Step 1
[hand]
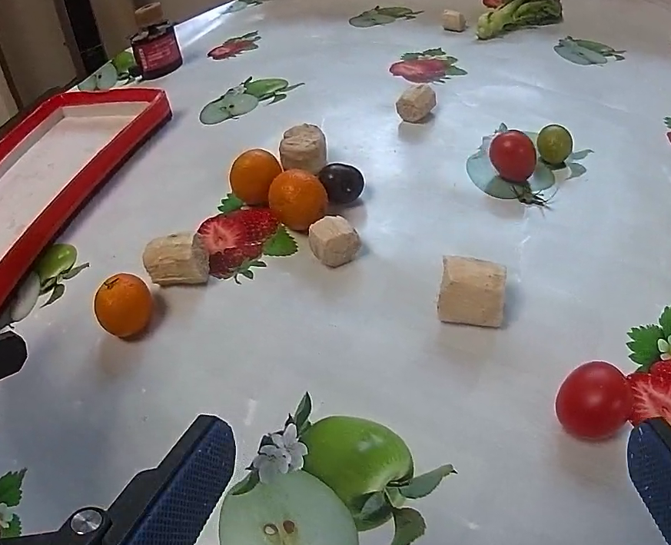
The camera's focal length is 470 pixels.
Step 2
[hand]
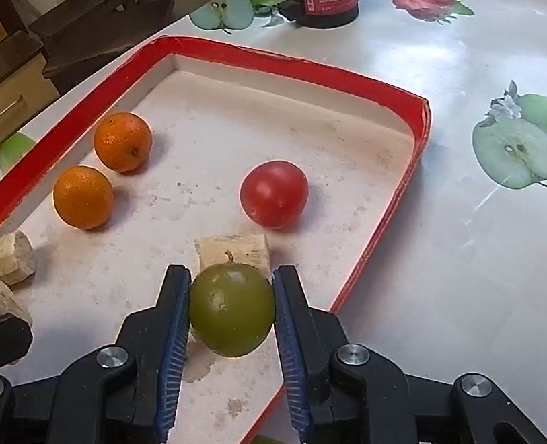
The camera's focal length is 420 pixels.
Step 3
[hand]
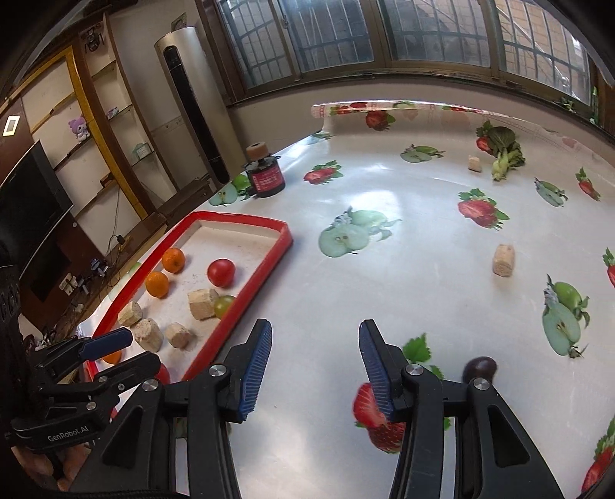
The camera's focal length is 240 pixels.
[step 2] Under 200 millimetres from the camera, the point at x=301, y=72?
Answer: no
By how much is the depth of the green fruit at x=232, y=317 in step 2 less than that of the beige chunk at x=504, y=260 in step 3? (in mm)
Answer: 62 millimetres
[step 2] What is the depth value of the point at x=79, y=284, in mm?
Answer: 202 millimetres
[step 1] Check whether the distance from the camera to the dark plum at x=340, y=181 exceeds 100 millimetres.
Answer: yes
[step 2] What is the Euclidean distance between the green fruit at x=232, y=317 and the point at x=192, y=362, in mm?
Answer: 81 millimetres
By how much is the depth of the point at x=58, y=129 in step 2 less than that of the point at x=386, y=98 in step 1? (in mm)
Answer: 148 millimetres
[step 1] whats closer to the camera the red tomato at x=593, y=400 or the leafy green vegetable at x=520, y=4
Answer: the red tomato
